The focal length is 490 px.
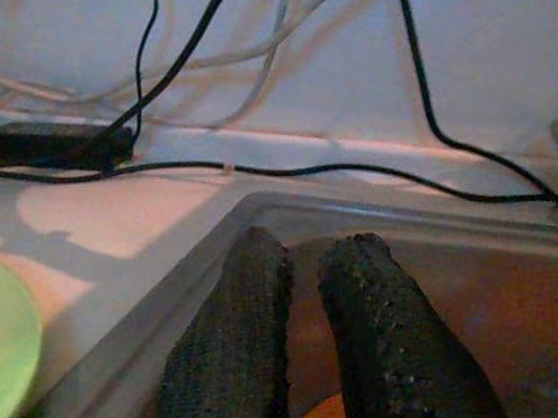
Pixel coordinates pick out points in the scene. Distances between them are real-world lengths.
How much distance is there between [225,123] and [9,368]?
0.32 metres

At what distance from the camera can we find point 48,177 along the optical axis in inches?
16.15

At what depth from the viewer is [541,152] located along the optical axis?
1.340ft

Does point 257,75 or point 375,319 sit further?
point 257,75

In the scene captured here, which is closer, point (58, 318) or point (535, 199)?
point (58, 318)

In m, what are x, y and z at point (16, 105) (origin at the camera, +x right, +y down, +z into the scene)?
(-0.275, -0.108, 0.497)

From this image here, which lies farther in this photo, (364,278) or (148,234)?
(148,234)

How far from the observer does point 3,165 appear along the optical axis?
43.0cm

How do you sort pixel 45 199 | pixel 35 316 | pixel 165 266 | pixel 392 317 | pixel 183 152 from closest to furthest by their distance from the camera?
pixel 392 317, pixel 35 316, pixel 165 266, pixel 45 199, pixel 183 152

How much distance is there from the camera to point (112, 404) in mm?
180

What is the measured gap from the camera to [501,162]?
0.39 metres

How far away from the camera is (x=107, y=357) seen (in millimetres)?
205

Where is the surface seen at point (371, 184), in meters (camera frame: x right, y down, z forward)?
(0.082, -0.021, 0.431)

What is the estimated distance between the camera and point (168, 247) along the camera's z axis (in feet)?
1.02

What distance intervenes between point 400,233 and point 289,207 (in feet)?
0.28

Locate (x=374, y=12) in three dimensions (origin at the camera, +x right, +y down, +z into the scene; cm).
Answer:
(7.7, -15.9, 39.2)

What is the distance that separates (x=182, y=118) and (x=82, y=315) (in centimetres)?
26.9

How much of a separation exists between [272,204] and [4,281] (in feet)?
0.65

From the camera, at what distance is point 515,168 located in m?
0.39

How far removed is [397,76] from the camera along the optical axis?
16.14 inches

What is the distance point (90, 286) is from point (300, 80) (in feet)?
0.85

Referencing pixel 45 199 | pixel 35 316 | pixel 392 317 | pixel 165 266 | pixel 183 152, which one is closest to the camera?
pixel 392 317

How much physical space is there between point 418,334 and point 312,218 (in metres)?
0.30
